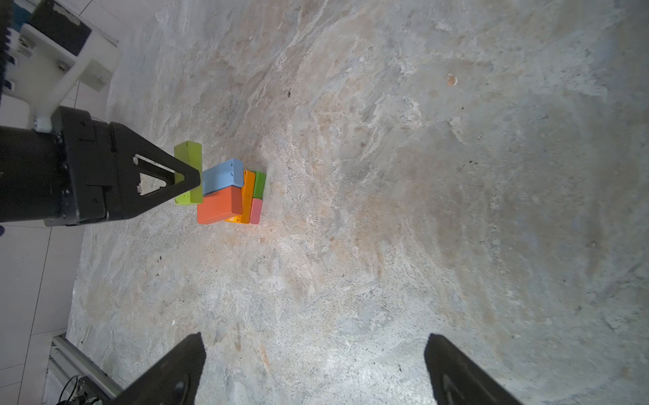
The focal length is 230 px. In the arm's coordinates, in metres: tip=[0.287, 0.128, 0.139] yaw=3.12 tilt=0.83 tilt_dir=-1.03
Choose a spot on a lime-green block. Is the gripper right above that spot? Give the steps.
Lime-green block: at (188, 154)
Where the gripper would land: (381, 305)
Gap right in the image ≈ -0.170 m
Gap up in the image ≈ 0.139 m
Image right, in the arm's axes = (cos(yaw), sin(yaw)) = (cos(3.12), sin(3.12)) = (-1.000, 0.022)
Image up, in the arm's axes = (-sin(yaw), cos(yaw)) = (-0.022, -1.000)
Move = gap right × image right + gap up × image up = -0.170 × (-1.000, 0.022) + 0.139 × (-0.022, -1.000) = (0.167, -0.143) m
Goal = tip + move = (0.287, 0.128) + (0.167, -0.143) = (0.454, -0.015) m
Distance to move = √(0.167² + (-0.143)²) = 0.220 m
Lined up (within 0.02 m)? 0.220 ≥ 0.02, so no
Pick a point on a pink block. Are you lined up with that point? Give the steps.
Pink block: at (256, 210)
Where the gripper would land: (381, 305)
Gap right in the image ≈ -0.143 m
Gap up in the image ≈ 0.095 m
Image right, in the arm's axes = (cos(yaw), sin(yaw)) = (cos(3.12), sin(3.12)) = (-1.000, 0.022)
Image up, in the arm's axes = (-sin(yaw), cos(yaw)) = (-0.022, -1.000)
Move = gap right × image right + gap up × image up = -0.143 × (-1.000, 0.022) + 0.095 × (-0.022, -1.000) = (0.141, -0.098) m
Goal = tip + move = (0.287, 0.128) + (0.141, -0.098) = (0.428, 0.030) m
Distance to move = √(0.141² + (-0.098)²) = 0.172 m
Lined up (within 0.02 m)? 0.172 ≥ 0.02, so no
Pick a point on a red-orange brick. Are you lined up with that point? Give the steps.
Red-orange brick: at (220, 205)
Where the gripper would land: (381, 305)
Gap right in the image ≈ -0.162 m
Gap up in the image ≈ 0.096 m
Image right, in the arm's axes = (cos(yaw), sin(yaw)) = (cos(3.12), sin(3.12)) = (-1.000, 0.022)
Image up, in the arm's axes = (-sin(yaw), cos(yaw)) = (-0.022, -1.000)
Move = gap right × image right + gap up × image up = -0.162 × (-1.000, 0.022) + 0.096 × (-0.022, -1.000) = (0.160, -0.100) m
Goal = tip + move = (0.287, 0.128) + (0.160, -0.100) = (0.447, 0.028) m
Distance to move = √(0.160² + (-0.100)²) = 0.189 m
Lined up (within 0.02 m)? 0.189 ≥ 0.02, so no
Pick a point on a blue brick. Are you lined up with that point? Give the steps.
Blue brick: at (223, 177)
Where the gripper would land: (381, 305)
Gap right in the image ≈ -0.159 m
Gap up in the image ≈ 0.126 m
Image right, in the arm's axes = (cos(yaw), sin(yaw)) = (cos(3.12), sin(3.12)) = (-1.000, 0.022)
Image up, in the arm's axes = (-sin(yaw), cos(yaw)) = (-0.022, -1.000)
Move = gap right × image right + gap up × image up = -0.159 × (-1.000, 0.022) + 0.126 × (-0.022, -1.000) = (0.156, -0.129) m
Goal = tip + move = (0.287, 0.128) + (0.156, -0.129) = (0.443, -0.001) m
Distance to move = √(0.156² + (-0.129)²) = 0.202 m
Lined up (within 0.02 m)? 0.202 ≥ 0.02, so no
